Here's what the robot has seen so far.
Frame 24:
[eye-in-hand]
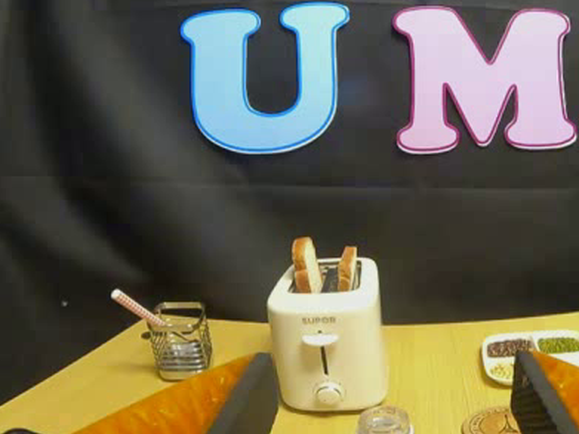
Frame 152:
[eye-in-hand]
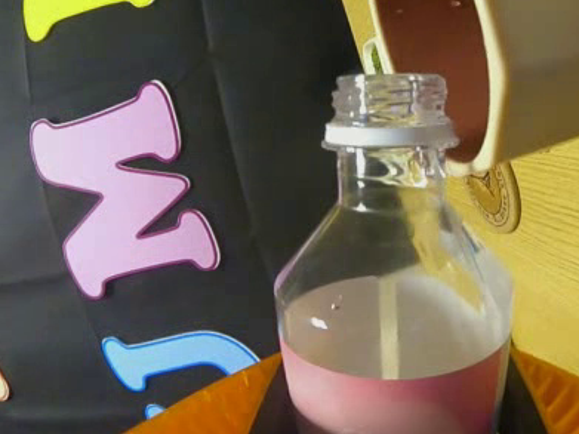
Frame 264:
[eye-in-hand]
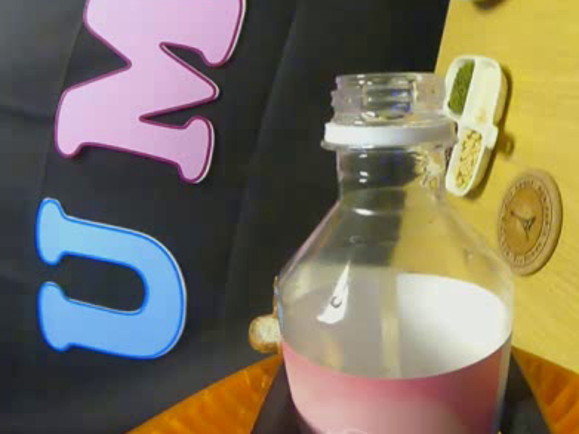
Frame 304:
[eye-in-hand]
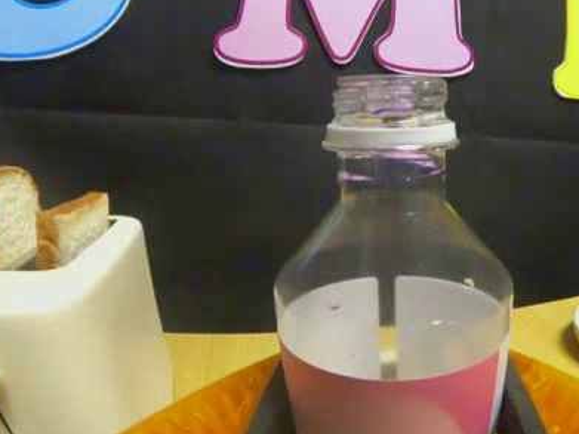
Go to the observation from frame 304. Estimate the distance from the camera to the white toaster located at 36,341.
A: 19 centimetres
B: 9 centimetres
A
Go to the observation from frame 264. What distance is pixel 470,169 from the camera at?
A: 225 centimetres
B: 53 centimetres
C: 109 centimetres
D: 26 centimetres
B
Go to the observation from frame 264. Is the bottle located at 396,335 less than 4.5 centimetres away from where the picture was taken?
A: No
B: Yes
A
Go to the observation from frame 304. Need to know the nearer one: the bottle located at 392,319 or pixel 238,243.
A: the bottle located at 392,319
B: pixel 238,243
A
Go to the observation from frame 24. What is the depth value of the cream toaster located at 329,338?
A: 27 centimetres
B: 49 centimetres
B
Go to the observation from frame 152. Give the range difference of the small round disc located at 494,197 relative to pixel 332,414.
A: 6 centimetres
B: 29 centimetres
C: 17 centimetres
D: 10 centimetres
B
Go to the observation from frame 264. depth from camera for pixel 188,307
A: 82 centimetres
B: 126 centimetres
A
